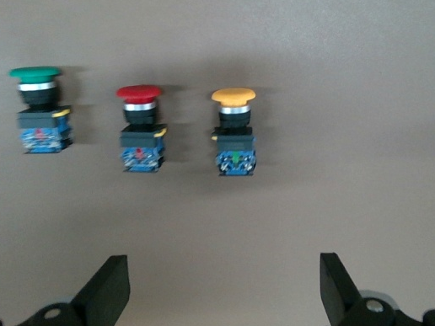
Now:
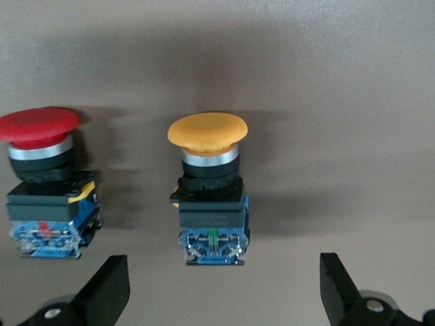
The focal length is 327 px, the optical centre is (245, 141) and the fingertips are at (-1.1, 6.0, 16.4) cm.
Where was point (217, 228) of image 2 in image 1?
[238, 151]
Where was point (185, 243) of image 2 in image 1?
[219, 162]
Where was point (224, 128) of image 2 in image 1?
[242, 93]
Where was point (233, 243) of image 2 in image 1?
[246, 161]
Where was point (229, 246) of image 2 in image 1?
[244, 163]
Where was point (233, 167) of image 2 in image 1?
[248, 115]
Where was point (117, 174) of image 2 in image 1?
[177, 126]
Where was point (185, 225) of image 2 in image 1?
[220, 149]
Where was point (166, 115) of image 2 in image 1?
[208, 91]
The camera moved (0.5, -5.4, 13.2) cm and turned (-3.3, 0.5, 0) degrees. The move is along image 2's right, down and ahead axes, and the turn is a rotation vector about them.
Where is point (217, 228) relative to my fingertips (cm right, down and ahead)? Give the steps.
Same point in image 1: (238, 151)
Lens distortion: small
With the camera's turn undone = (238, 151) rotated by (3.3, -0.5, 0) degrees = (235, 132)
Parallax in y = 132 − 228 = -96 px
Pixels from centre = 132 − 141 = -9 px
Depth = (focal length × move down − pixels from centre × move ahead) ÷ parallax = (327 × (-5.4) − (-9) × 13.2) ÷ (-96) = (-1765.8 − (-118.8)) ÷ (-96) = -1647 ÷ (-96) = 17.2 cm
Right of the camera = (x − centre x) × depth ÷ focal length = (217 − 245) × 17.2 ÷ 327 = -1.5 cm
Down from the camera = (y − centre y) × depth ÷ focal length = (228 − 141) × 17.2 ÷ 327 = 4.6 cm
From the fingertips = (right, down, depth) − fingertips = (-1.5, 4.6, 17.2) − (-1.1, 6.0, 16.4) = (-0.4, -1.4, 0.8) cm
Between the fingers? maybe
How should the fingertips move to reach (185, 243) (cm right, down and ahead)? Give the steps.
Same point in image 1: (219, 162)
Lens distortion: small
With the camera's turn undone = (219, 162) rotated by (3.3, -0.5, 0) degrees = (216, 143)
Parallax in y = 143 − 243 = -100 px
Pixels from centre = 143 − 141 = 2 px
Depth = (focal length × move down − pixels from centre × move ahead) ÷ parallax = (327 × (-5.4) − 2 × 13.2) ÷ (-100) = (-1765.8 − 26.4) ÷ (-100) = -1792.2 ÷ (-100) = 17.9 cm
Right of the camera = (x − centre x) × depth ÷ focal length = (185 − 245) × 17.9 ÷ 327 = -3.3 cm
Down from the camera = (y − centre y) × depth ÷ focal length = (243 − 141) × 17.9 ÷ 327 = 5.6 cm
From the fingertips = (right, down, depth) − fingertips = (-3.3, 5.6, 17.9) − (-1.1, 6.0, 16.4) = (-2.2, -0.4, 1.5) cm
Between the fingers? no
